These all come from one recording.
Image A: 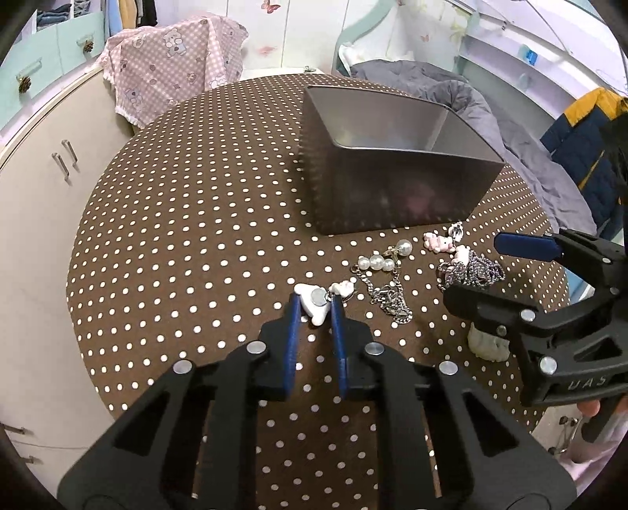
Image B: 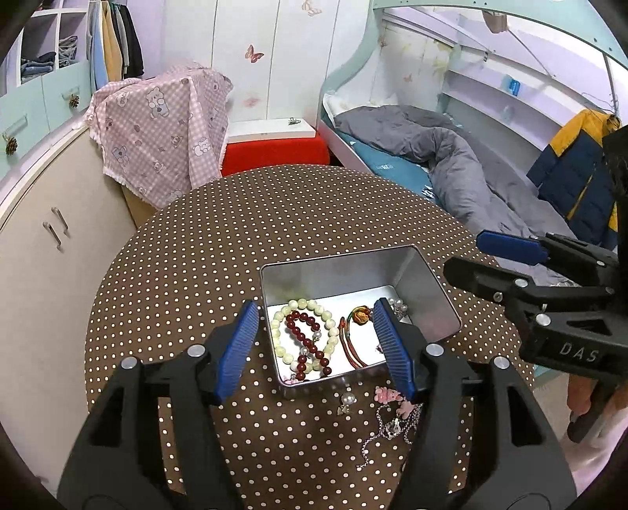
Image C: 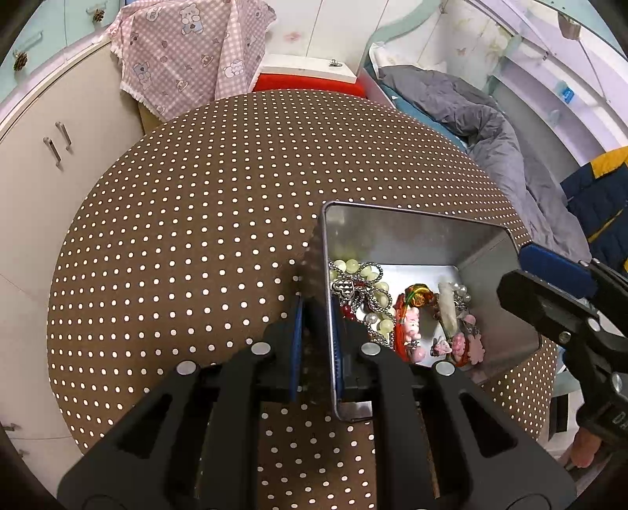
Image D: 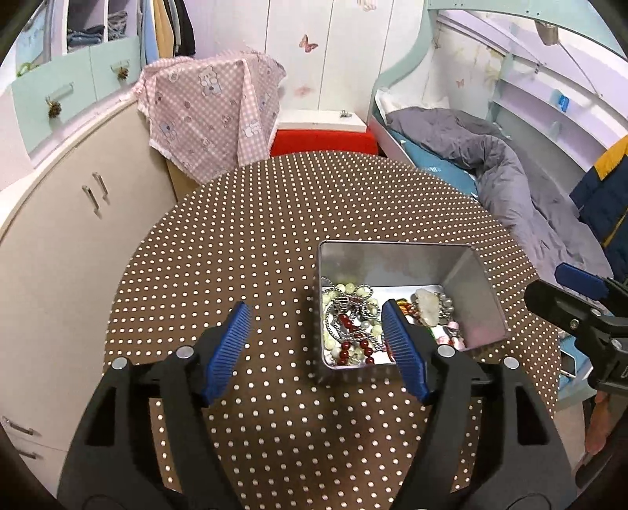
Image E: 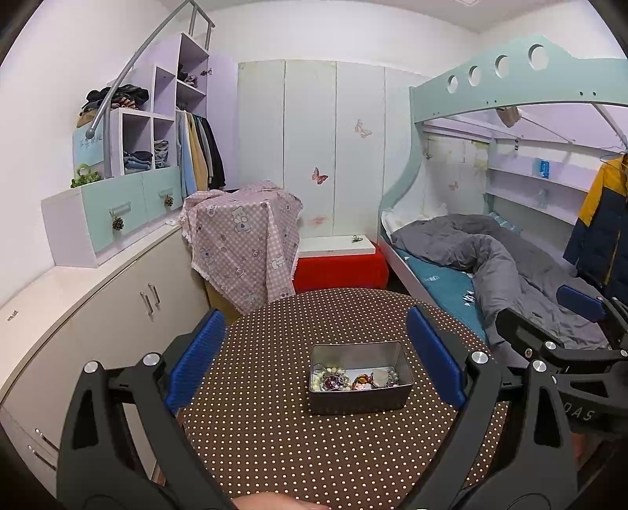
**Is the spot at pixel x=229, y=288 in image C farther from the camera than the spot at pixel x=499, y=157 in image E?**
No.

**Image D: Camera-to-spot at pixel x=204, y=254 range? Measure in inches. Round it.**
9 inches.

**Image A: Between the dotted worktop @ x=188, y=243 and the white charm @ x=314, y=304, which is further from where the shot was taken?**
The dotted worktop.

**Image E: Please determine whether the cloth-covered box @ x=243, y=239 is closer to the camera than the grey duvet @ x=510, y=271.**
No.

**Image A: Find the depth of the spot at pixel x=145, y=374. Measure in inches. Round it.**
4 inches.

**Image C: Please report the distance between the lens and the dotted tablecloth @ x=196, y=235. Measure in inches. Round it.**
6 inches.

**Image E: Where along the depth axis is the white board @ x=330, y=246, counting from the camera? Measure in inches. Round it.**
70 inches.

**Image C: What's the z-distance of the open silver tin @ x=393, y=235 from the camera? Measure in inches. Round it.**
6 inches.

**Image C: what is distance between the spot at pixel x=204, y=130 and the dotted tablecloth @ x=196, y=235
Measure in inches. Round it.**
5 inches.

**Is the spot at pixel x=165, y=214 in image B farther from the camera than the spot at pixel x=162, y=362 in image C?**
Yes.

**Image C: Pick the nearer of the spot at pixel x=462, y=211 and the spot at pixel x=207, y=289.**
The spot at pixel x=207, y=289.

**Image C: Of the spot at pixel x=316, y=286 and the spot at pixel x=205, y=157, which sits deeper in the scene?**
The spot at pixel x=205, y=157.

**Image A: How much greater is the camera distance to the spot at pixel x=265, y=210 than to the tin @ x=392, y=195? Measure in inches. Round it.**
1 inch.

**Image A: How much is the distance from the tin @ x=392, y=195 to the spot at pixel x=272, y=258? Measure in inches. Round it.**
3 inches.

